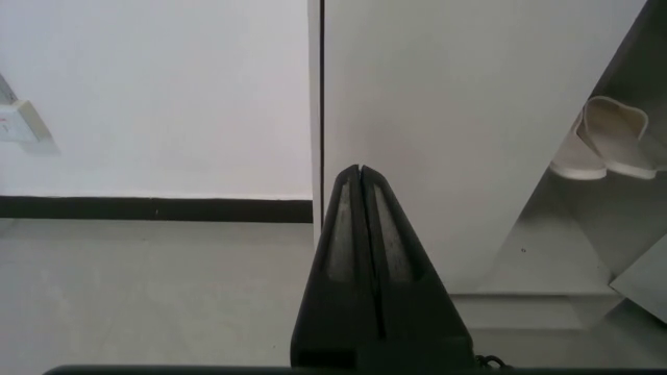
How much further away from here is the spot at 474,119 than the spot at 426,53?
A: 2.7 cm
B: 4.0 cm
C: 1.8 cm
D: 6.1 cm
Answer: B
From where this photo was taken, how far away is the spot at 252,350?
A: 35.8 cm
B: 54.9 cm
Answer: B
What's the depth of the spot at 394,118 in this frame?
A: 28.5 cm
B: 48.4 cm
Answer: A
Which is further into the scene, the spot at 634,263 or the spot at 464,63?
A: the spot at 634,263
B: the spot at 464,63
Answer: A
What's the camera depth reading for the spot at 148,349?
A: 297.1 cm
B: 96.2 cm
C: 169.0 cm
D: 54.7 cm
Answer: D
